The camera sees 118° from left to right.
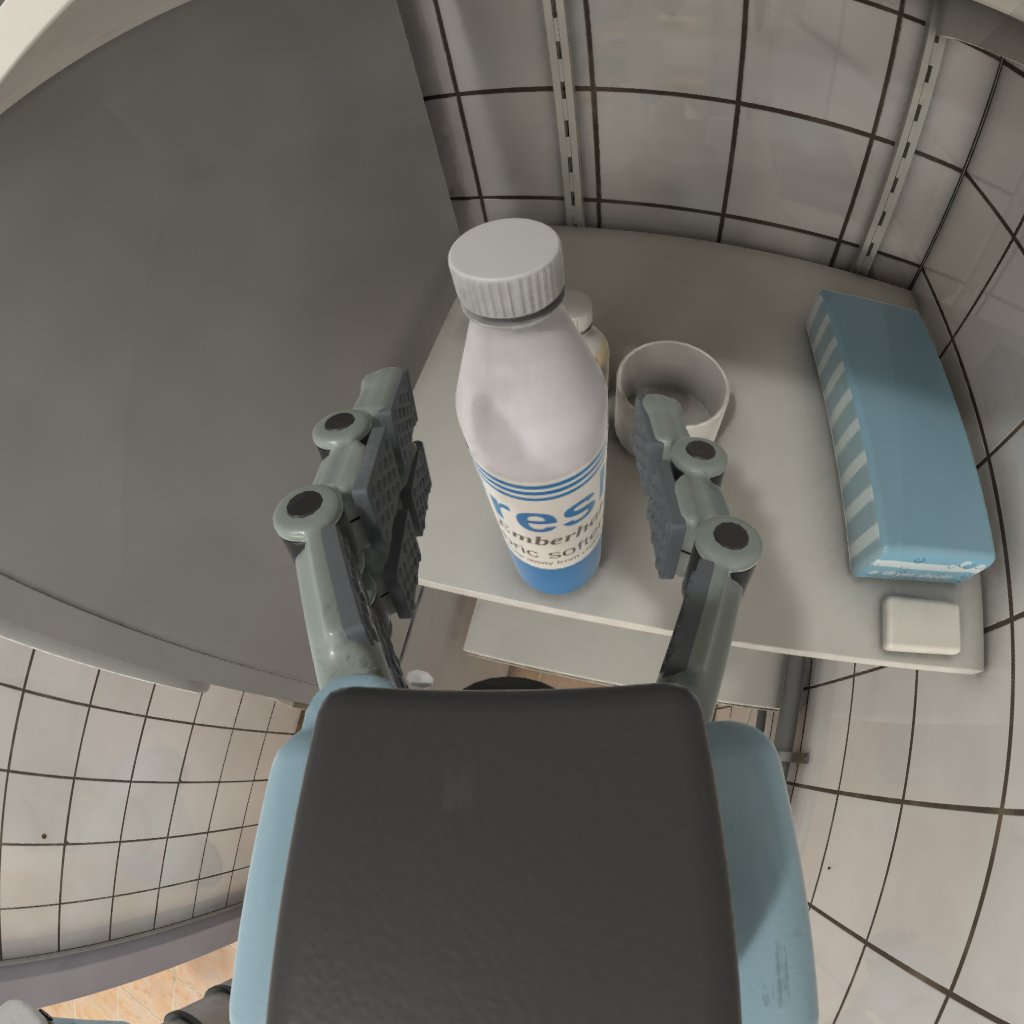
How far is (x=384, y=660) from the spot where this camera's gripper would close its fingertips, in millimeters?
86

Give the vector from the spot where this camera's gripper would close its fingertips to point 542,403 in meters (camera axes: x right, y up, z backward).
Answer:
(0.007, 0.017, -0.032)

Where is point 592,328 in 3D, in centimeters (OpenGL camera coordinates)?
(6.4, 14.6, -37.5)

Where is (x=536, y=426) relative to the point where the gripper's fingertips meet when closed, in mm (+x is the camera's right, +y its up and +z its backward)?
(5, 10, -39)

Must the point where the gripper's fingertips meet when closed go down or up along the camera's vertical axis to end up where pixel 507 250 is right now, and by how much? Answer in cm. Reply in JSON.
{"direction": "up", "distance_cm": 5.8}

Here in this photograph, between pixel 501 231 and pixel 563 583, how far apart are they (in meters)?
0.248

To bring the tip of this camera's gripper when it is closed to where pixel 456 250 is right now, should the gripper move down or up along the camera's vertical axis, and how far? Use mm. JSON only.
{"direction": "up", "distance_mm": 61}

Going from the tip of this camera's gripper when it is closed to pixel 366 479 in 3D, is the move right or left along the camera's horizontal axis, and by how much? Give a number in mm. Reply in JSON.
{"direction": "left", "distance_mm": 34}

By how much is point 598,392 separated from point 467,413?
0.053 metres

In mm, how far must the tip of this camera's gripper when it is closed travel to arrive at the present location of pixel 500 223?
74

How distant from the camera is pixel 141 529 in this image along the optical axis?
0.757 feet

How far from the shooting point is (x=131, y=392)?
0.683 feet

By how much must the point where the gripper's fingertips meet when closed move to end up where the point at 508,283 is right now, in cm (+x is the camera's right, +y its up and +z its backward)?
(-0.5, 4.4, 1.1)

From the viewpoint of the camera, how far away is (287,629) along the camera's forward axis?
387 millimetres

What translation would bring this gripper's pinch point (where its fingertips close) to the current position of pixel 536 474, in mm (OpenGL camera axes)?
(6, -6, -61)

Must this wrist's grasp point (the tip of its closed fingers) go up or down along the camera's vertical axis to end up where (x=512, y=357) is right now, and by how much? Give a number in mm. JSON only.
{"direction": "up", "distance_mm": 30}

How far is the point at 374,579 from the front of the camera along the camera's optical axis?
11.6cm

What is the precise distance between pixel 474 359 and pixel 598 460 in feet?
0.258

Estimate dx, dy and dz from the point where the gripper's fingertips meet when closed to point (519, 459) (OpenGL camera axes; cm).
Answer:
(-0.1, -0.1, -5.2)

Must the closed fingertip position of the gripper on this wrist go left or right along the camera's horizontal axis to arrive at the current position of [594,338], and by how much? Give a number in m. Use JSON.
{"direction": "right", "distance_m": 0.061}
